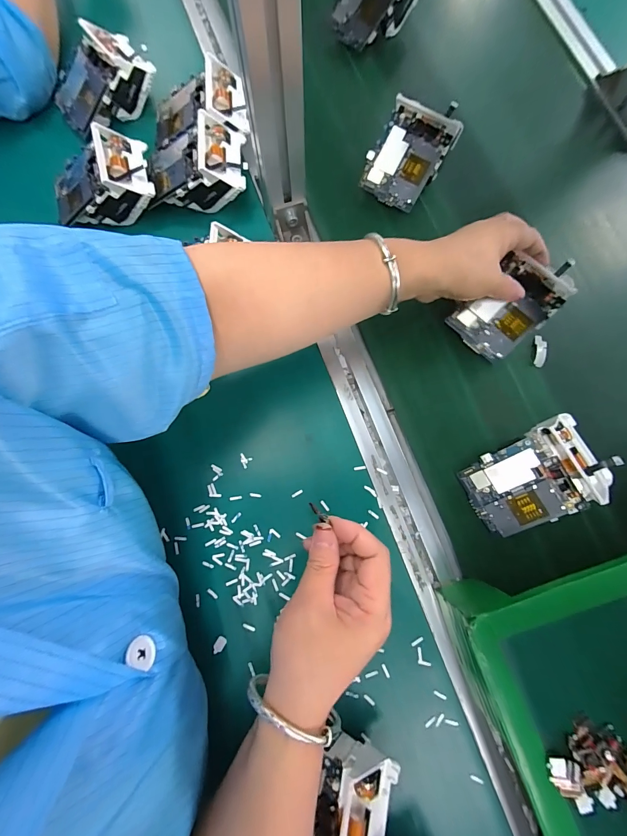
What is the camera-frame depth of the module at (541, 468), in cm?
31.1
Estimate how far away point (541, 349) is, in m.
0.360
